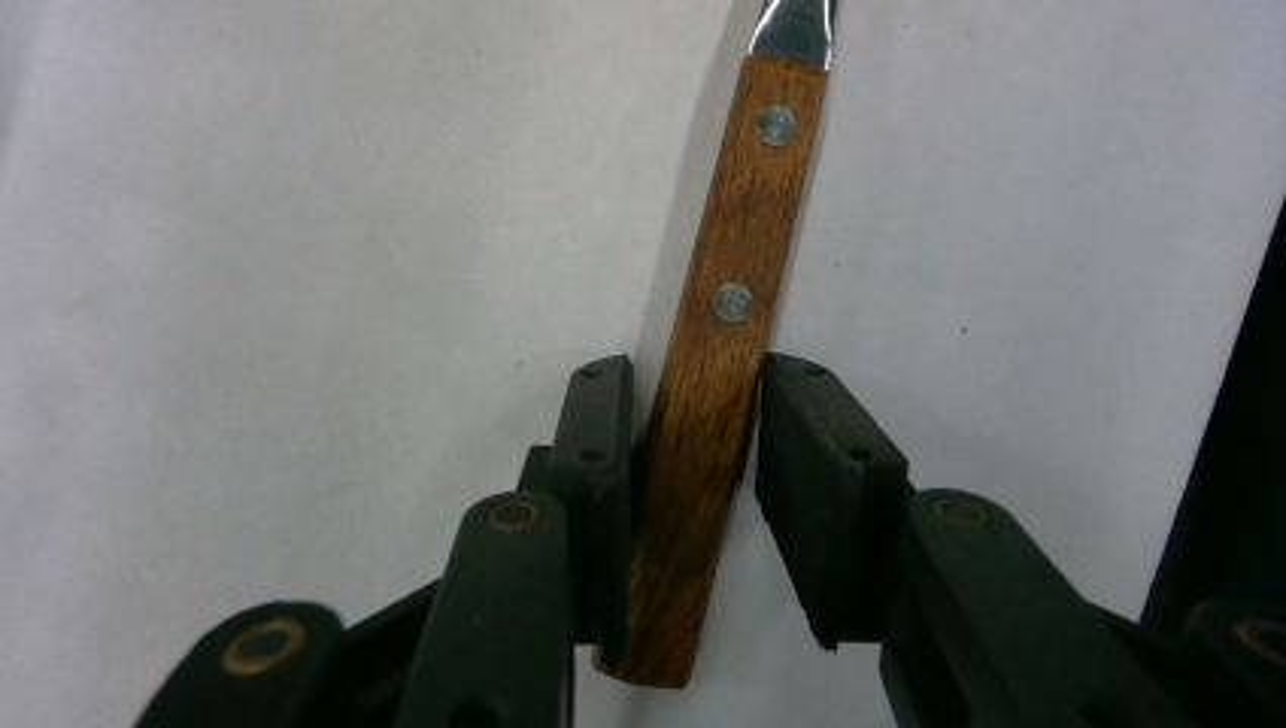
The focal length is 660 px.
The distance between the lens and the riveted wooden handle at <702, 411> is 9.2 cm.
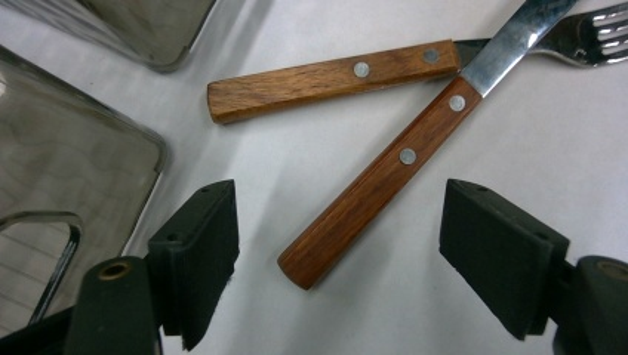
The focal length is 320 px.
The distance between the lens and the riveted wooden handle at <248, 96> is 12.4 cm.
